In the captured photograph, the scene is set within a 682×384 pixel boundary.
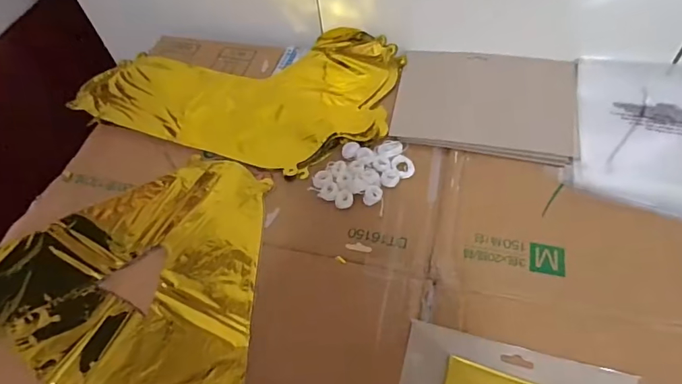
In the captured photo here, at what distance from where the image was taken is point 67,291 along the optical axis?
0.50 meters

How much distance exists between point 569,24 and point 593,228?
310 millimetres

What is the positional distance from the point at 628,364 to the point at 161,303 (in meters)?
0.44

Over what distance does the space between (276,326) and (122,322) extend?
15.9cm

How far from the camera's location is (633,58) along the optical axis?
619mm

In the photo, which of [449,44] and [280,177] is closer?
[280,177]

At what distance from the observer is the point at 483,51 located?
26.76 inches

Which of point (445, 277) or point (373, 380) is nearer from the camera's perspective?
point (373, 380)

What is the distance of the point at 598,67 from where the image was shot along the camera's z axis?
65.5 cm

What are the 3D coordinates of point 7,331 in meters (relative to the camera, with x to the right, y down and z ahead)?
(-0.347, 0.146, 0.488)

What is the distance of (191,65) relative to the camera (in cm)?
68.9

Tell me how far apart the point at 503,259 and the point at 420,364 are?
0.452 ft

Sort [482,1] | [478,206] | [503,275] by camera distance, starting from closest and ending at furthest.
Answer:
[503,275], [478,206], [482,1]

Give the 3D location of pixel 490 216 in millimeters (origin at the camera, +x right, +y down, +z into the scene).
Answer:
(163, 27, 509)

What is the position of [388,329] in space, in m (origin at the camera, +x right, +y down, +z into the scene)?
(0.045, 0.129, 0.443)

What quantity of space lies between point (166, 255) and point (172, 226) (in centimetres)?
3.6

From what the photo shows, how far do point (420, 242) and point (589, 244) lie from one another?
17.0 centimetres

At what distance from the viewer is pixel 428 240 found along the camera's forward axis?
49.8 centimetres

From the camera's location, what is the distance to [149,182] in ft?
1.90

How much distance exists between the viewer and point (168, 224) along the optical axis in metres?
0.53

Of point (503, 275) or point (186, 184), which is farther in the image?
point (186, 184)

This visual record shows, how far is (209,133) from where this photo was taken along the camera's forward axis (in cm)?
61.2

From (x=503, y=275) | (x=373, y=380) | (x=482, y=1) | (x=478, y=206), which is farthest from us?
(x=482, y=1)
